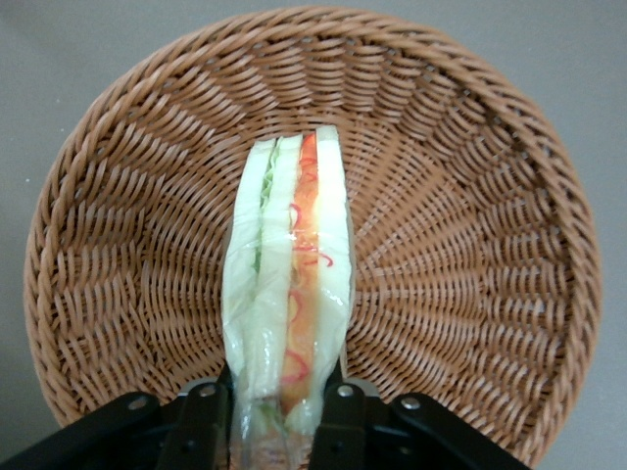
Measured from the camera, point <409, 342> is twenty-four centimetres away.
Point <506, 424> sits twenty-one centimetres from the camera.
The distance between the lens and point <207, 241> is twenty-three centimetres.
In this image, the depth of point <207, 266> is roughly twenty-three centimetres.
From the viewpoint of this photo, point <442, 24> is twenty-four centimetres away.
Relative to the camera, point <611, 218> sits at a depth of twenty-five centimetres.
